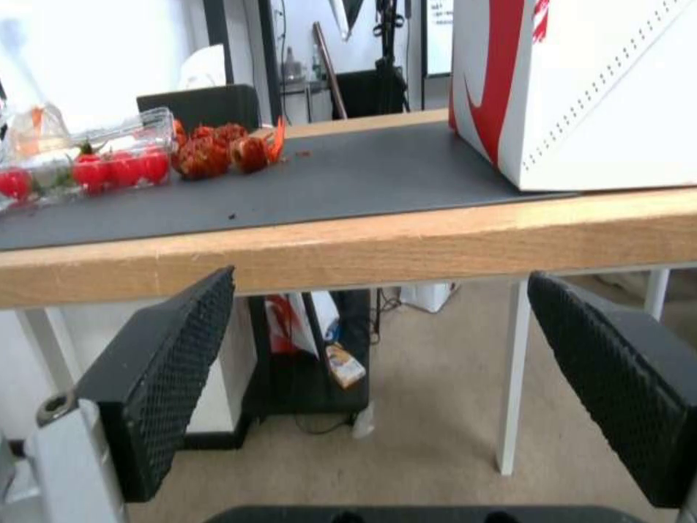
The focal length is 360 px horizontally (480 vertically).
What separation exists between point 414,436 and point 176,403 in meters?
1.143

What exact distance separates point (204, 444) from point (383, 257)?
3.854ft

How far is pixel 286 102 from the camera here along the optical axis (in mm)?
1849

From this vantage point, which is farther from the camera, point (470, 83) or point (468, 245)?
point (470, 83)

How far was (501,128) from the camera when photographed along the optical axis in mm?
235

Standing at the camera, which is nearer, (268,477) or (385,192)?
(385,192)

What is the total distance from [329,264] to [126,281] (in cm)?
12.2

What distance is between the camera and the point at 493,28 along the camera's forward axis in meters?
0.243

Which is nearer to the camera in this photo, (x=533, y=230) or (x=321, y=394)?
(x=533, y=230)

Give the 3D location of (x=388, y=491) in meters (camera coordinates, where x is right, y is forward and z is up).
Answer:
(0.112, 0.991, -0.484)

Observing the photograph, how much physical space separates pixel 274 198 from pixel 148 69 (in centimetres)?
70.9

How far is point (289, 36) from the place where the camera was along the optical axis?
259.8cm

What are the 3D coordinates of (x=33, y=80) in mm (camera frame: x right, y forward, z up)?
(-772, 867, 333)

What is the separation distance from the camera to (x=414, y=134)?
0.481 metres

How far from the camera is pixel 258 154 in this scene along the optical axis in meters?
0.386

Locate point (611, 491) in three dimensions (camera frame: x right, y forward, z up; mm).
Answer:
(698, 930, -457)

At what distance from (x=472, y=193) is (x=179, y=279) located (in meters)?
0.187

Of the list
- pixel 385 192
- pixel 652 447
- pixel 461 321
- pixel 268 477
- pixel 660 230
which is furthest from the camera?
pixel 461 321

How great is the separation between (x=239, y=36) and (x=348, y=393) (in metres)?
0.914

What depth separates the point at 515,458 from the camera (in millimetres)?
1034

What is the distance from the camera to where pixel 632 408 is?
3.03 inches

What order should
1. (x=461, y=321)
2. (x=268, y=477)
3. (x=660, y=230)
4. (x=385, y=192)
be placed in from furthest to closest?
(x=461, y=321), (x=268, y=477), (x=385, y=192), (x=660, y=230)

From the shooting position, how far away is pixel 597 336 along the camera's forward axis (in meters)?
0.087
